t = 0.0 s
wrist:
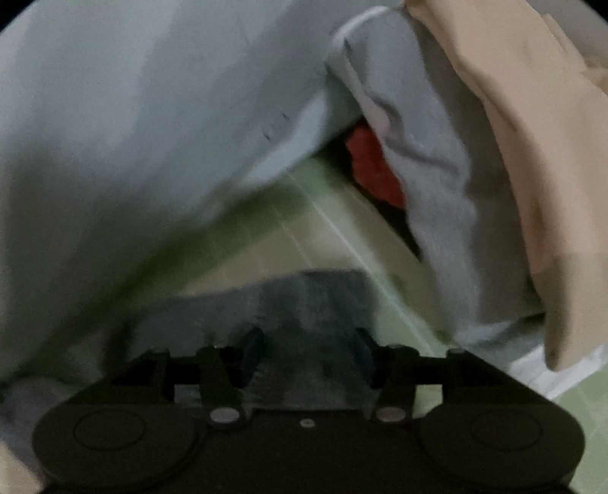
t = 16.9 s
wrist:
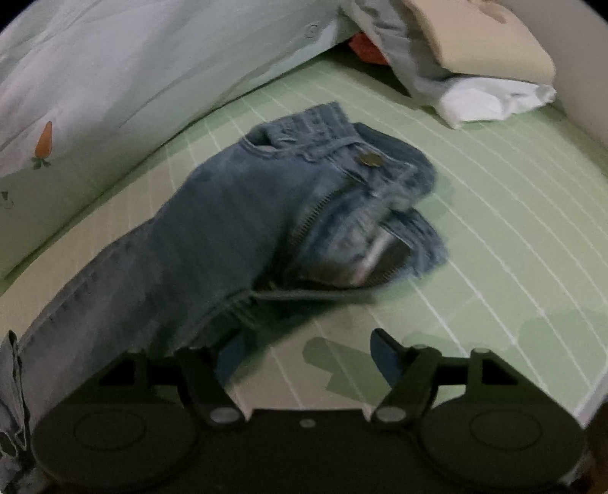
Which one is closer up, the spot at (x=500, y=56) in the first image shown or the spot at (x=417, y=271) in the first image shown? the spot at (x=500, y=56) in the first image shown
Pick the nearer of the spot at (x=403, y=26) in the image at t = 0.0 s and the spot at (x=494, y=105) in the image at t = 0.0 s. the spot at (x=494, y=105) in the image at t = 0.0 s
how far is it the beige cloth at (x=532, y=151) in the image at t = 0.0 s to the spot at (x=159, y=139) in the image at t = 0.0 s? around 23.0 cm
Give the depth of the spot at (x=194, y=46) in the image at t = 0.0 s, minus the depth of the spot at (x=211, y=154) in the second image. -19.8 cm
